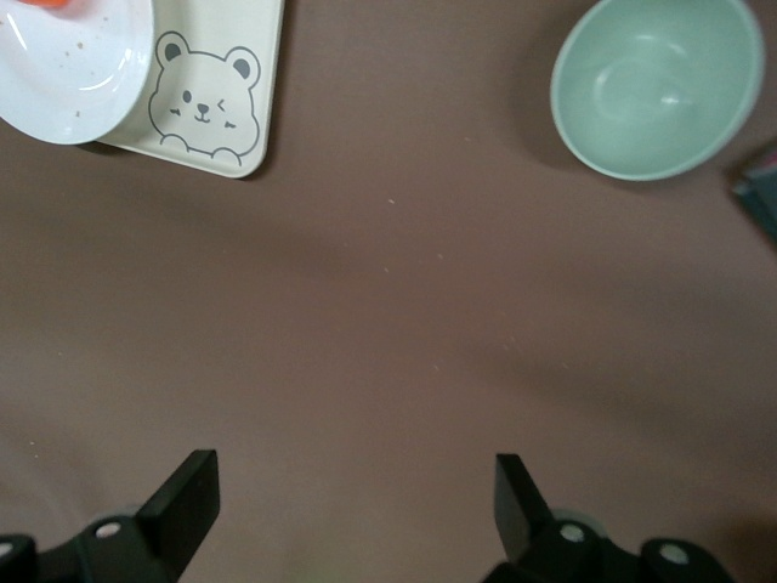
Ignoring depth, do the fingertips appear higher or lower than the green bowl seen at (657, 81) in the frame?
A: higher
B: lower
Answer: B
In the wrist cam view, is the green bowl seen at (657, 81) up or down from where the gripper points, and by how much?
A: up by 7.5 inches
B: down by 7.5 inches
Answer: A
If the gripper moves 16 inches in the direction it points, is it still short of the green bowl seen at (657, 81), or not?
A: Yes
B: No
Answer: B
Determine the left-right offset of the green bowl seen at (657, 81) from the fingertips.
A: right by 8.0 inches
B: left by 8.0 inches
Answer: A
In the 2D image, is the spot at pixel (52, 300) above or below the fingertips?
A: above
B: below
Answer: A
